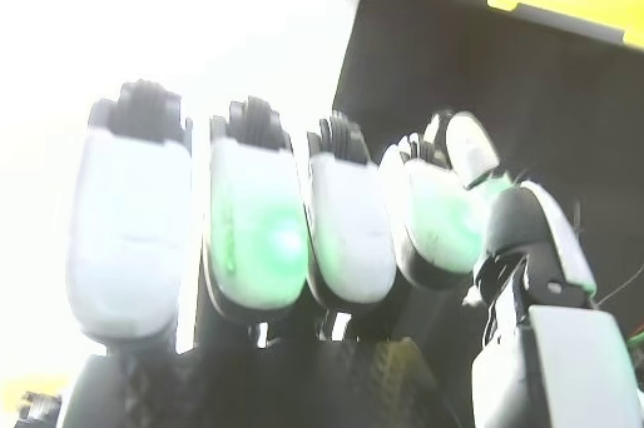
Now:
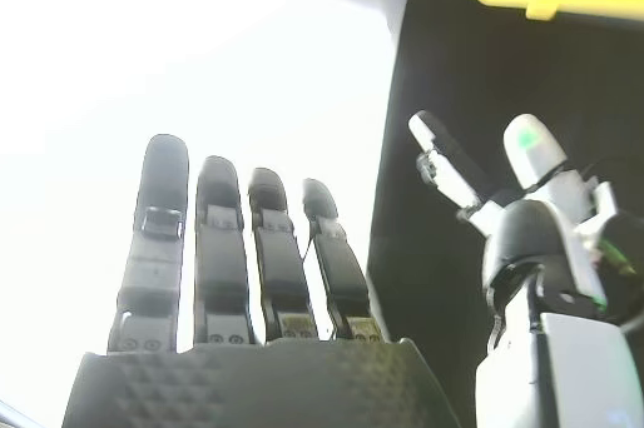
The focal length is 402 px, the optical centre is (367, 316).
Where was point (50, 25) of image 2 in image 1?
out of view
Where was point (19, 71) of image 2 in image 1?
out of view
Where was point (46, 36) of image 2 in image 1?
out of view
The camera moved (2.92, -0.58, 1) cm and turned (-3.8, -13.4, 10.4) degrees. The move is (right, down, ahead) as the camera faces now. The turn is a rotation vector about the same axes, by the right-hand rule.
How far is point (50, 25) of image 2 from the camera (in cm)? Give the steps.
Match in image 1: out of view, so can't triangulate
Estimated depth ~ 28.9 cm
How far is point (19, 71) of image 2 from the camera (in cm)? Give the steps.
Match in image 1: out of view, so can't triangulate
Estimated depth ~ 28.7 cm
